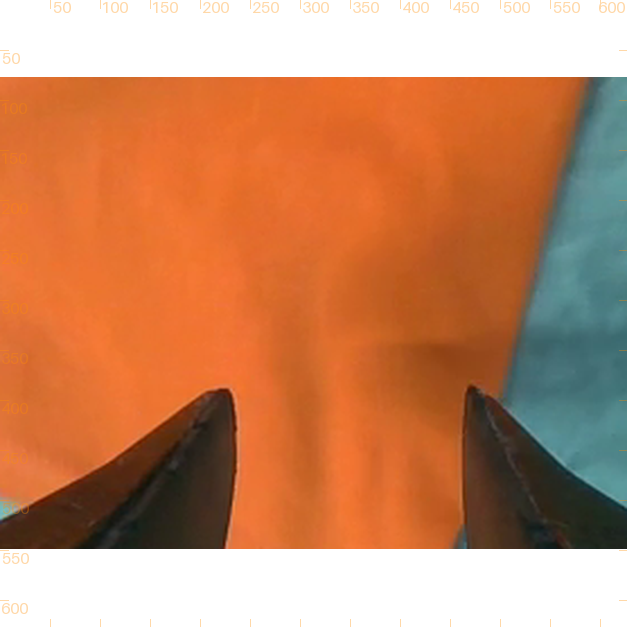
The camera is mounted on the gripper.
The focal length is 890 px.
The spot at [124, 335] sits 20.5 centimetres from the camera.
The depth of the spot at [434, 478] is 18.5 centimetres.
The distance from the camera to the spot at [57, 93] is 19.3 centimetres.
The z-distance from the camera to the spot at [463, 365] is 17.6 centimetres.
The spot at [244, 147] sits 17.8 centimetres from the camera.
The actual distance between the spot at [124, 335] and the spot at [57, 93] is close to 5.5 centimetres.
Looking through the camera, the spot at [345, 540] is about 19.8 centimetres away.
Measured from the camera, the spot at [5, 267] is 21.3 centimetres away.
